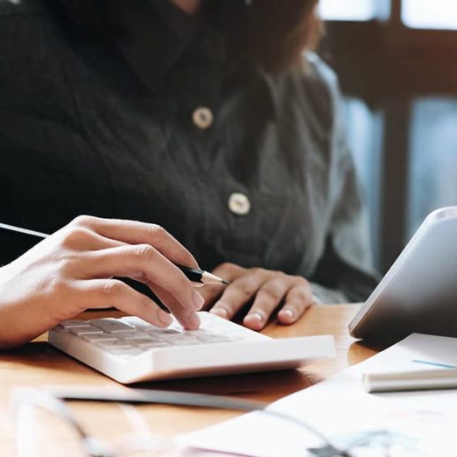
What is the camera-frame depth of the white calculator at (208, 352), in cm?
65.8
